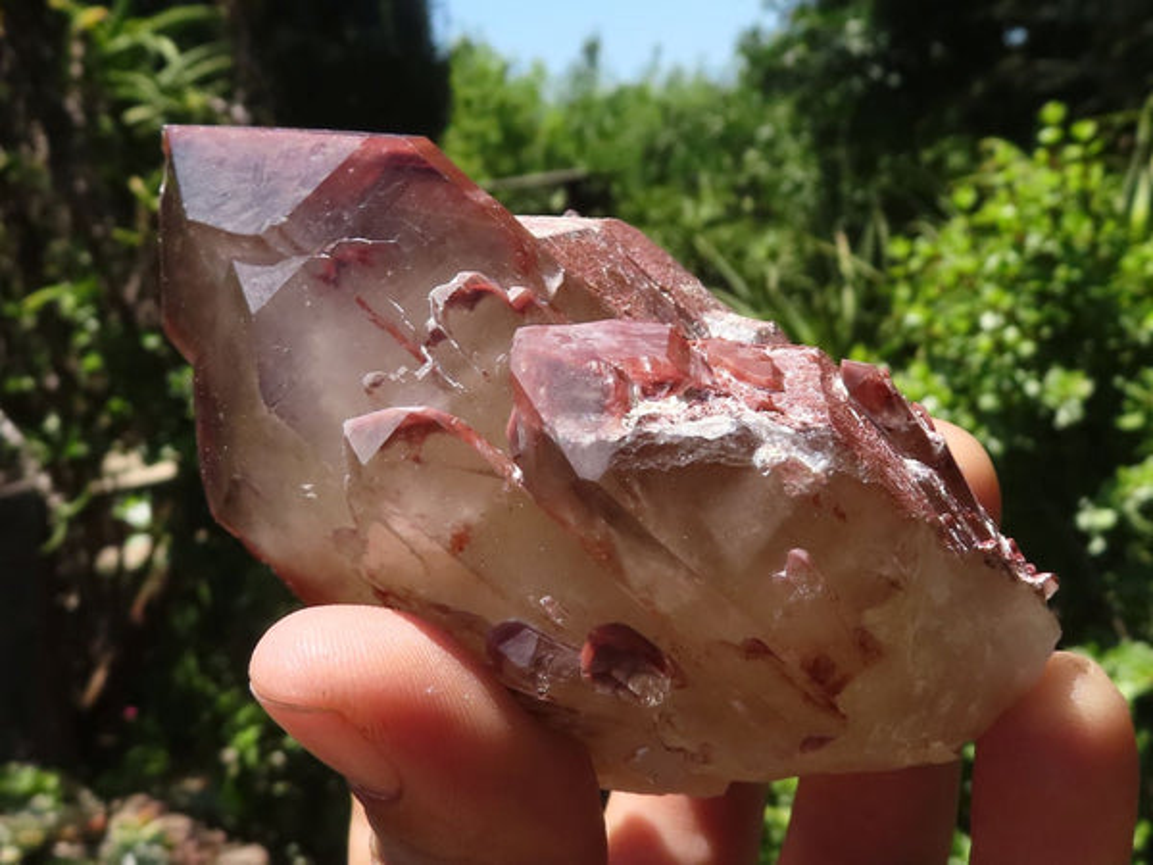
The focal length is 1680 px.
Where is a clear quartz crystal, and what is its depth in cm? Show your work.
Pixel: (585, 466)
Opposite edges: (162, 227), (1007, 704)
Span in pixels = sqrt((1007 - 162)^2 + (704 - 227)^2) = 970 px
Real span ≈ 10.0 cm
Distance from the camera = focal length * real span / span in pixels = 1680 * 10.0 / 970 = 17.3 cm
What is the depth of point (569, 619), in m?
0.173
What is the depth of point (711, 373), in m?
0.170
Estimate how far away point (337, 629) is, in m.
0.166
